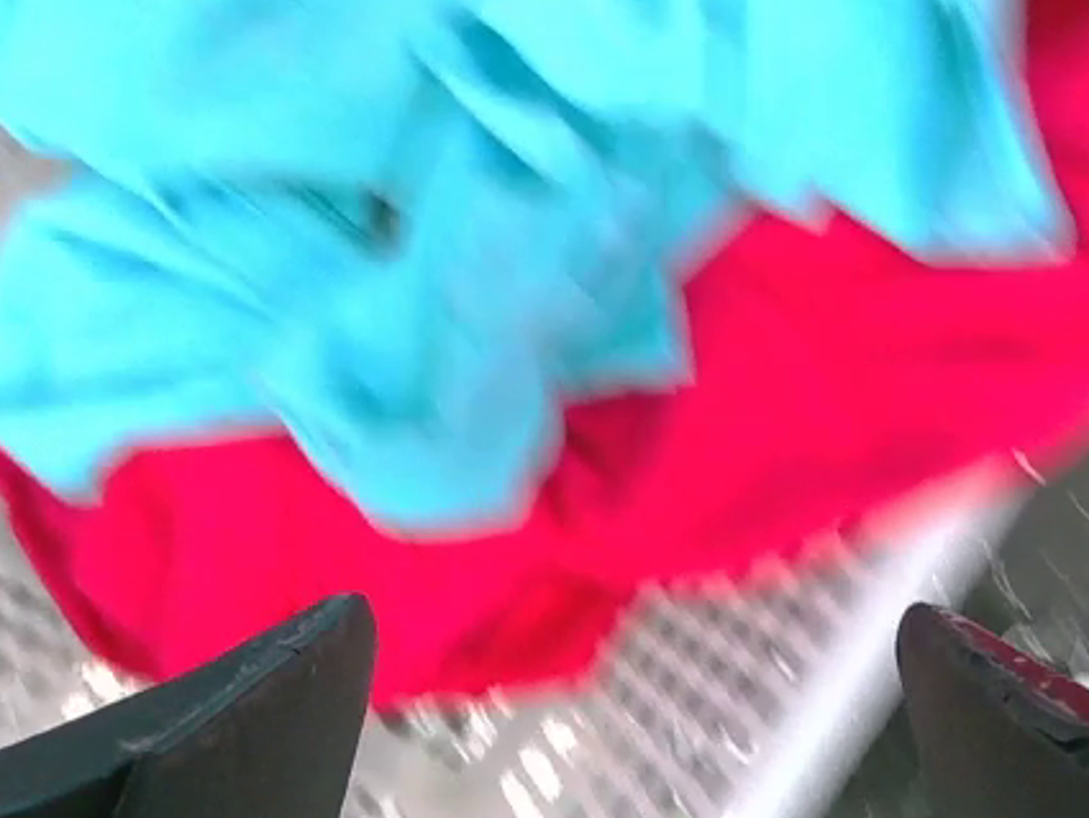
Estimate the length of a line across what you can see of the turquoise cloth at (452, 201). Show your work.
True span ≈ 22.5 cm
Edge pixels: (32, 201), (1059, 201)
Span in the image = 1059 - 32 = 1027 px
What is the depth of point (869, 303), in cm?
21.5
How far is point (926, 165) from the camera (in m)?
0.207
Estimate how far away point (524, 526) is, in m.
0.233
